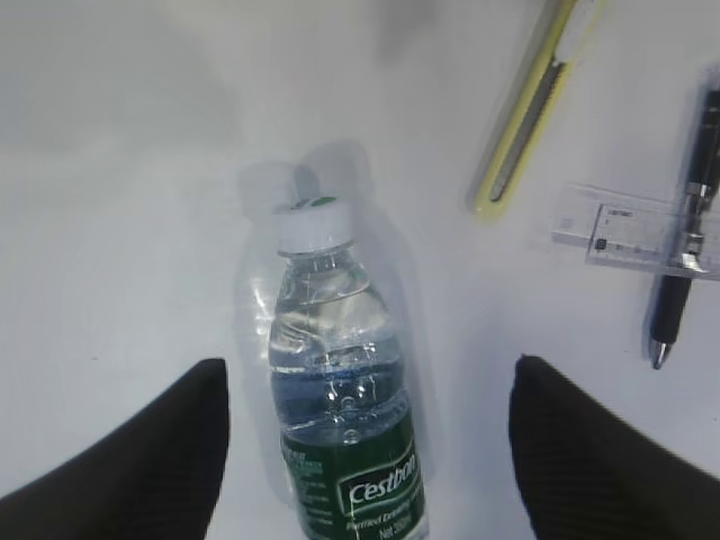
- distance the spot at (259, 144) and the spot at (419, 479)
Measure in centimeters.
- Around 16.8 centimeters, point to point.
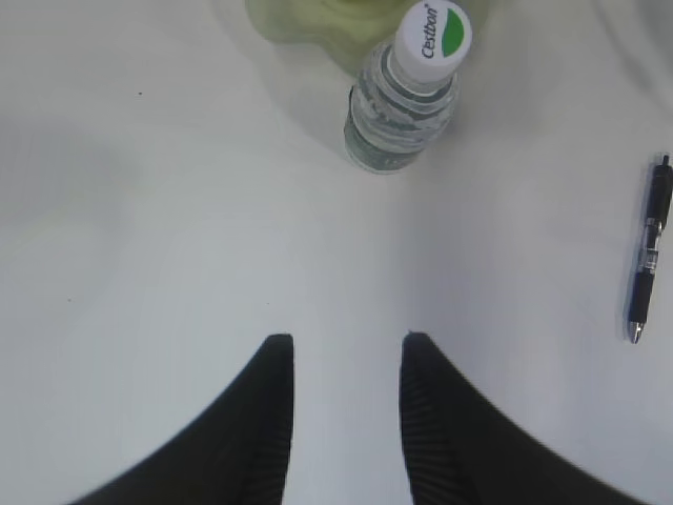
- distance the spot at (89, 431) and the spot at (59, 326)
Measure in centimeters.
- Around 8.0 centimeters, point to point.
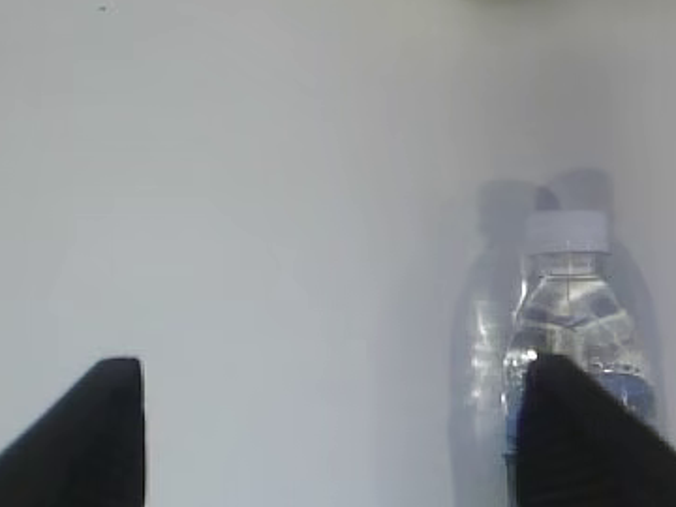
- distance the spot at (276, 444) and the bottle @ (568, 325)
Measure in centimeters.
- Around 13.6 centimeters, point to point.
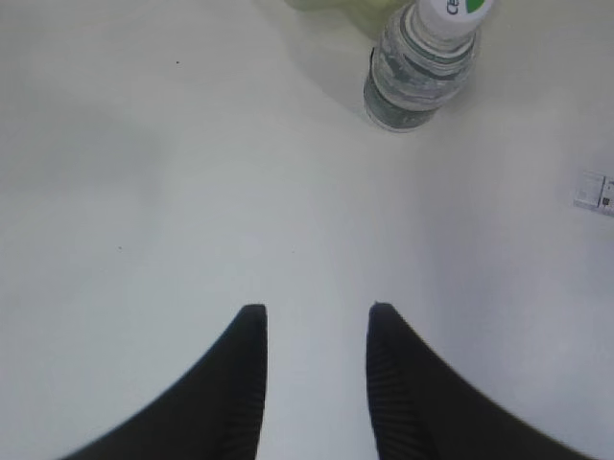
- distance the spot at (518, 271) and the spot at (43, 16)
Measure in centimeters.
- Around 45.0 centimeters, point to point.
